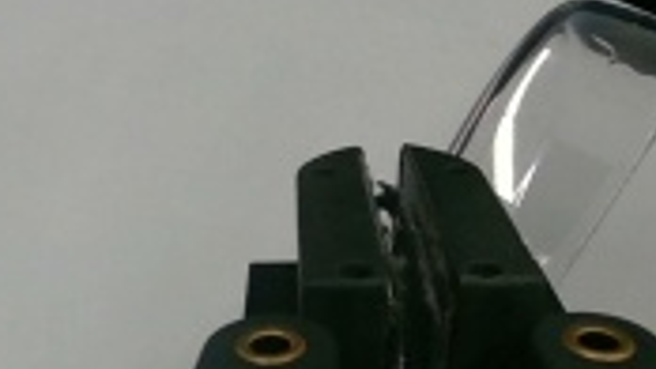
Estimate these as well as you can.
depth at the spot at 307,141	37.4 centimetres
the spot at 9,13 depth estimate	40.4 centimetres
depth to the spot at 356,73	42.0 centimetres
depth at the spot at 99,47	39.7 centimetres
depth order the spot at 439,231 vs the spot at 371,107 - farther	the spot at 371,107
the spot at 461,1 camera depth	49.5 centimetres
